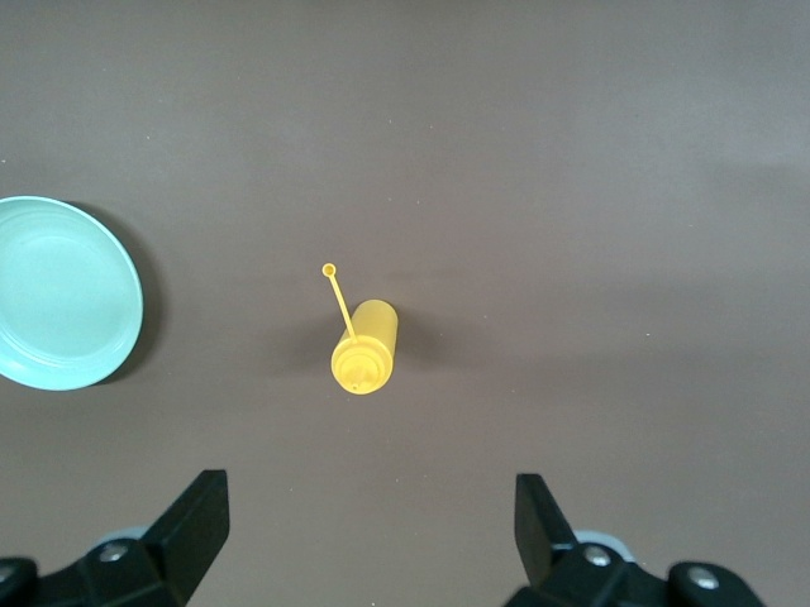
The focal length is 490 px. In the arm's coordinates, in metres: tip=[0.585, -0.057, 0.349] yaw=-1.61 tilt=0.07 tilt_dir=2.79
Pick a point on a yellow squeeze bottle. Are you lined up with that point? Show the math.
Yellow squeeze bottle: at (363, 350)
Going straight down, the gripper lands at: (401, 303)
Gap right in the image ≈ -0.025 m
Gap up in the image ≈ -0.011 m
Image right, in the arm's axes = (cos(yaw), sin(yaw)) = (cos(-1.61), sin(-1.61)) = (-0.039, -0.999)
Image up, in the arm's axes = (-sin(yaw), cos(yaw)) = (0.999, -0.039)
Move = gap right × image right + gap up × image up = -0.025 × (-0.039, -0.999) + (-0.011) × (0.999, -0.039) = (-0.010, 0.025) m
Goal = tip + move = (0.585, -0.057) + (-0.010, 0.025) = (0.575, -0.032) m
Distance to move = √((-0.010)² + 0.025²) = 0.027 m
Lined up (within 0.02 m)? 0.027 ≥ 0.02, so no
